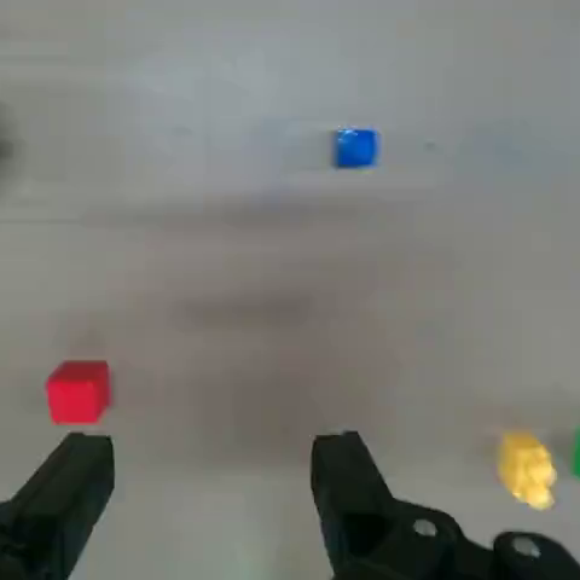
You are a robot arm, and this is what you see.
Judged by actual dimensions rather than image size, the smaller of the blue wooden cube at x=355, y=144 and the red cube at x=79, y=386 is the blue wooden cube.
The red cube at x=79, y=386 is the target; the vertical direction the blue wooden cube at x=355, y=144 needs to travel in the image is down.
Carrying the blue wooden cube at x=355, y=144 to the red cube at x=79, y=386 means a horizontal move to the left in the frame.
